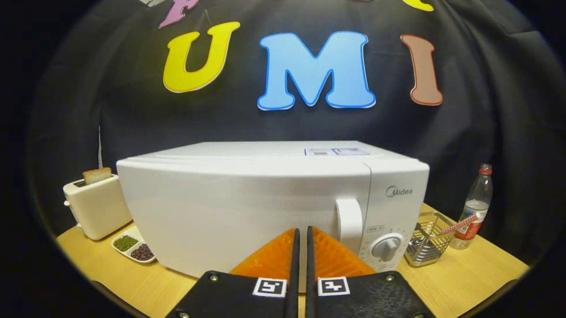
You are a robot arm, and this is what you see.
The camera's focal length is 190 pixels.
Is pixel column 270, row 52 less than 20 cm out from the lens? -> No.
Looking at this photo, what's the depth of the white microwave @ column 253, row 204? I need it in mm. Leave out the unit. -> 165
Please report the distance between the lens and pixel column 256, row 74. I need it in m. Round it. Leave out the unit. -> 0.50
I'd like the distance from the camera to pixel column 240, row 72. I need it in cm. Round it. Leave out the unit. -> 51
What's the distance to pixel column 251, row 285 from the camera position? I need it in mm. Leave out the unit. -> 65
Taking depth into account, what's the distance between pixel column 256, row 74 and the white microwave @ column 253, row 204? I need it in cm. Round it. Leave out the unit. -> 48
